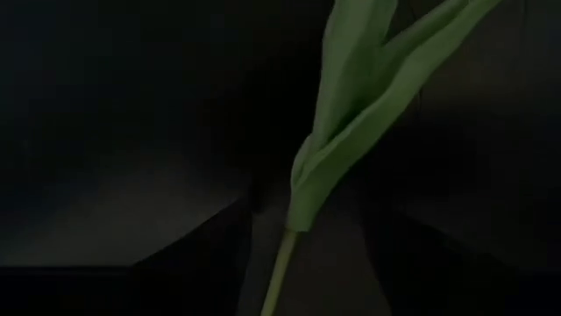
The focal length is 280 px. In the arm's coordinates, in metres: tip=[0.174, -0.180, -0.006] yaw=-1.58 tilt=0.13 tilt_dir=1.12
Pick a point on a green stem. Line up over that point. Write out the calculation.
Green stem: pixel (291, 235)
Spot straight below the gripper: (310, 207)
Error right in the picture ~ -0.007 m
Error up in the picture ~ -0.013 m
Picture right, in the arm's axes = (cos(yaw), sin(yaw)) = (cos(-1.58), sin(-1.58)) = (-0.009, -1.000)
Picture up, in the arm's axes = (-sin(yaw), cos(yaw)) = (1.000, -0.009)
Move = error right * picture right + error up * picture up = -0.007 * (-0.009, -1.000) + (-0.013) * (1.000, -0.009) = (-0.013, 0.007) m
Target = tip + move = (0.174, -0.180) + (-0.013, 0.007) = (0.161, -0.173) m
Length of the move = sqrt((-0.013)**2 + 0.007**2) = 0.015 m
Lined up before the move (within 0.02 m)? 0.015 < 0.02, so yes
